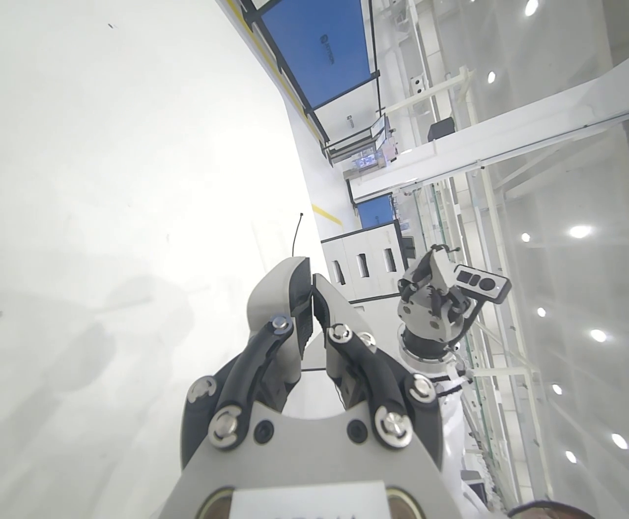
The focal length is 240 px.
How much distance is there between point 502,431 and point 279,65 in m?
6.688

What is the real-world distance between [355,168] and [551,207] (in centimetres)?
301.8

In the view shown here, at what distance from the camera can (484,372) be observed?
4.127 m

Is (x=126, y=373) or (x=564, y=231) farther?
(x=564, y=231)

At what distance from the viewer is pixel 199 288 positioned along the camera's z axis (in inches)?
8.01

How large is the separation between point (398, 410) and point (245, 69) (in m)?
0.522

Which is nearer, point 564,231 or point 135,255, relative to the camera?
point 135,255

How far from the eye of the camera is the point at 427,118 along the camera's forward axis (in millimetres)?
4286

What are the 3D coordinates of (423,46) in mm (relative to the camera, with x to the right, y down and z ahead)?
(2135, -4287, 4077)

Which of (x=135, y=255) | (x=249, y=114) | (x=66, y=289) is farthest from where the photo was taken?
(x=249, y=114)

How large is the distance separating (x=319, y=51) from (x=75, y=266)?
2.702m

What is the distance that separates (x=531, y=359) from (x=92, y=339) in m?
5.805

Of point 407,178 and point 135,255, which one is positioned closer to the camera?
point 135,255

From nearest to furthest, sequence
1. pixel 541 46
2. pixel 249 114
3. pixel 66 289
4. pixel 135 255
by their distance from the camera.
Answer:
pixel 66 289 → pixel 135 255 → pixel 249 114 → pixel 541 46

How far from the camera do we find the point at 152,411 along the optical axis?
0.479ft

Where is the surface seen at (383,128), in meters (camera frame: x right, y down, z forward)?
(1.032, -2.044, 3.109)

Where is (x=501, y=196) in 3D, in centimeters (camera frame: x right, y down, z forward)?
(345.7, -138.7, 395.5)

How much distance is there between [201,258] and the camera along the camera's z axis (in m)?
0.212

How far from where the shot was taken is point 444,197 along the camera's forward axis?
444.1 centimetres

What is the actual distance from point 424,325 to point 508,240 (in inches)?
201.04

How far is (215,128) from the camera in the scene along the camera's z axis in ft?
0.910

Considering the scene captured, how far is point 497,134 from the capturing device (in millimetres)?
2952

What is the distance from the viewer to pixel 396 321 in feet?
3.508
